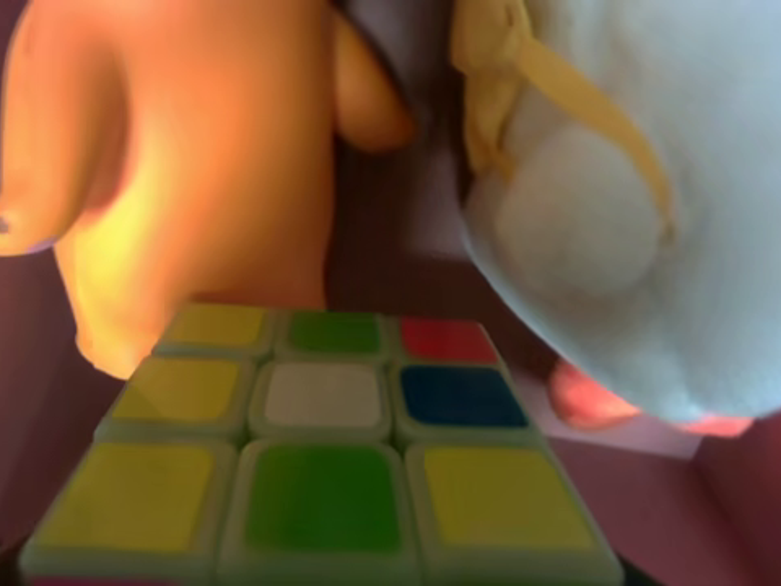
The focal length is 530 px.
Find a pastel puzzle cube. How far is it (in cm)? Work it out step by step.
Position in the image: (506, 526)
Endpoints: (415, 514), (589, 514)
Size in the image = 589 - 415 = 174 px
True size ≈ 2.1 cm
Depth = focal length × true size / size in the image = 530 × 2.1 / 174 = 6.4 cm
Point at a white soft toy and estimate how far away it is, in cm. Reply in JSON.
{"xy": [654, 205], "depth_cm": 7.2}
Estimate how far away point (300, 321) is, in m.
0.096
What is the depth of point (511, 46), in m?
0.079
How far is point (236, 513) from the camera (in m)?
0.060
